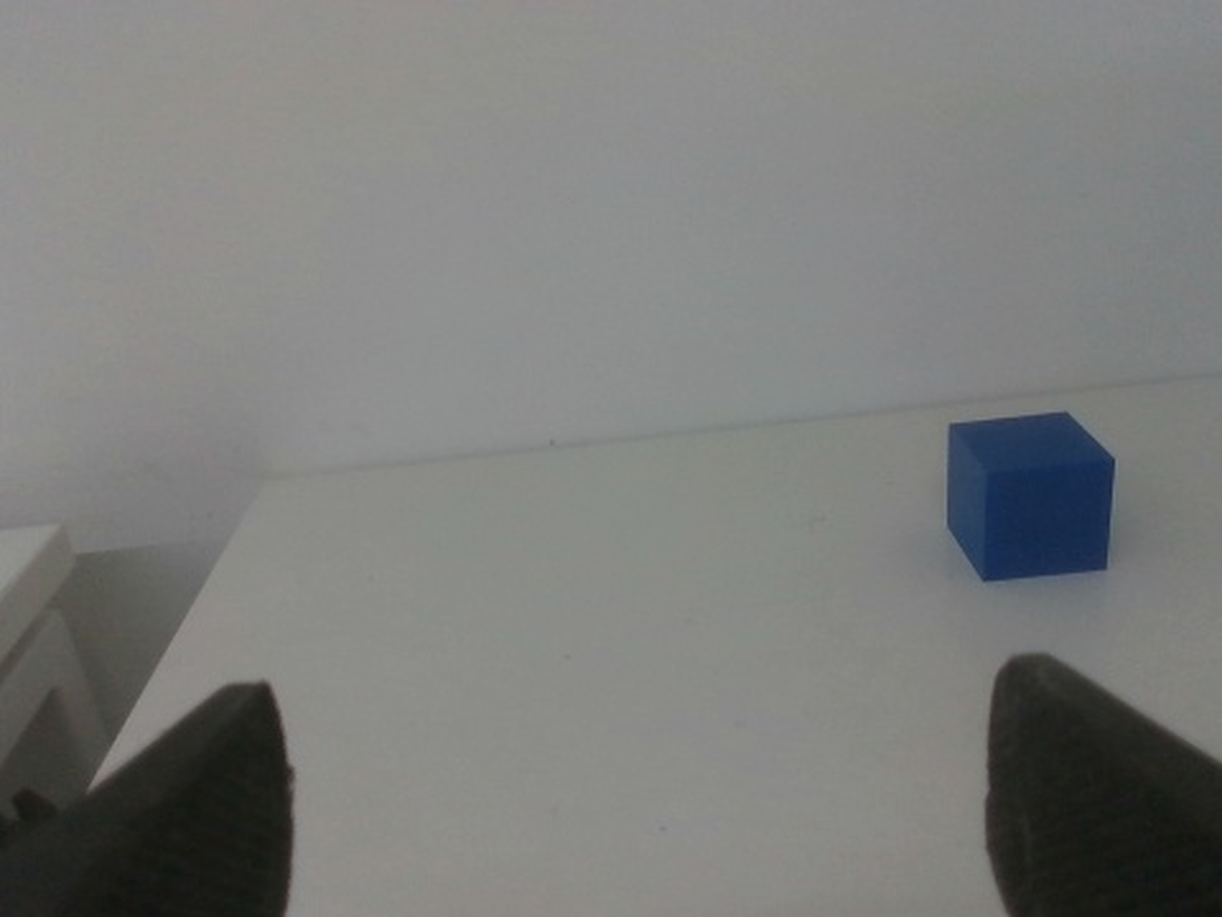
Prompt: 3 cm wide hole, the blue cube at column 1032, row 469 pass or not
[A] No
[B] Yes
Response: [A] No

Prompt: depth from camera for the blue cube at column 1032, row 469
[A] 29.4 cm
[B] 70.5 cm
[C] 45.5 cm
Response: [C] 45.5 cm

